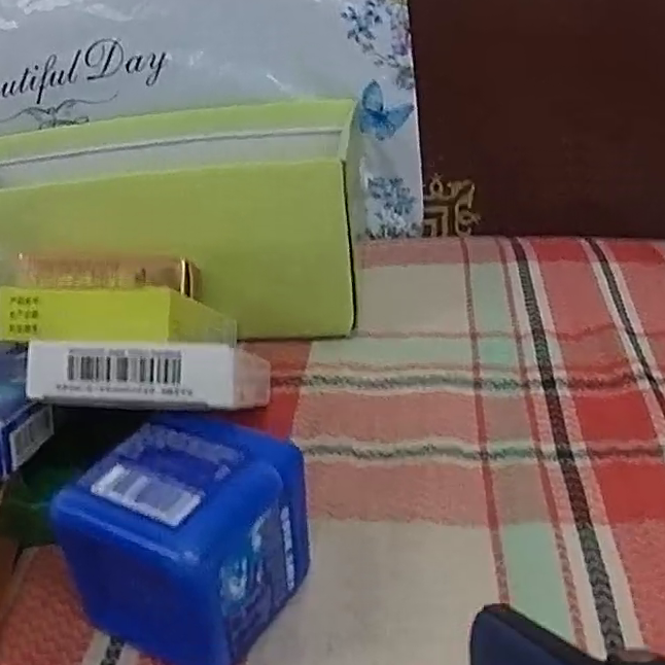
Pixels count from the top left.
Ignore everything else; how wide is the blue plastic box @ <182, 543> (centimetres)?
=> 7.3 cm.
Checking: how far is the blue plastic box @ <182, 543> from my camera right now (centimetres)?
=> 18.9 cm.
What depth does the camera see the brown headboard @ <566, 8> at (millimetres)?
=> 380 mm.
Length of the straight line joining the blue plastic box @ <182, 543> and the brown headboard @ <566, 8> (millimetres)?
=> 402 mm.
